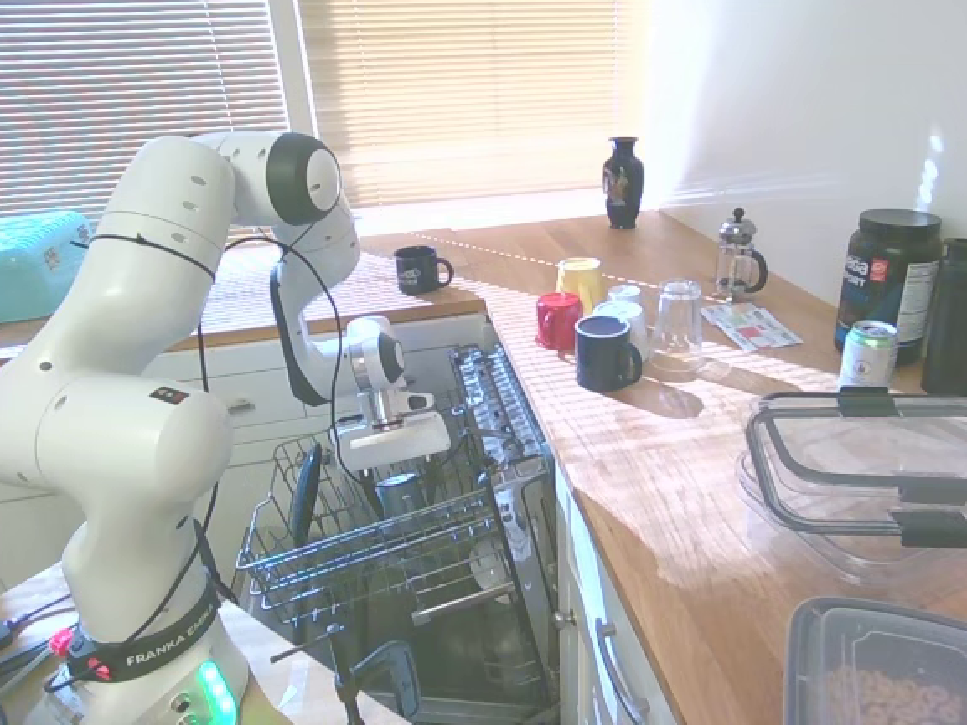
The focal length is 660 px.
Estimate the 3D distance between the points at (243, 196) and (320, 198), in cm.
8.1
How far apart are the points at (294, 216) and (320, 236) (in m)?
0.13
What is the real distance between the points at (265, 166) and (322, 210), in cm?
7.4
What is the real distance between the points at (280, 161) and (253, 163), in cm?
3.2
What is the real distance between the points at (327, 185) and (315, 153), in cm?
3.6
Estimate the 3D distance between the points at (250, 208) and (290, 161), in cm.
7.5
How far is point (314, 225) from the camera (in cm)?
84.4
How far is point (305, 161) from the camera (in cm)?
70.4
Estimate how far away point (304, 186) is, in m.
0.71
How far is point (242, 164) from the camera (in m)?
0.70
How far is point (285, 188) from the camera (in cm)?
70.0
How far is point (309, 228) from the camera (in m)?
0.84
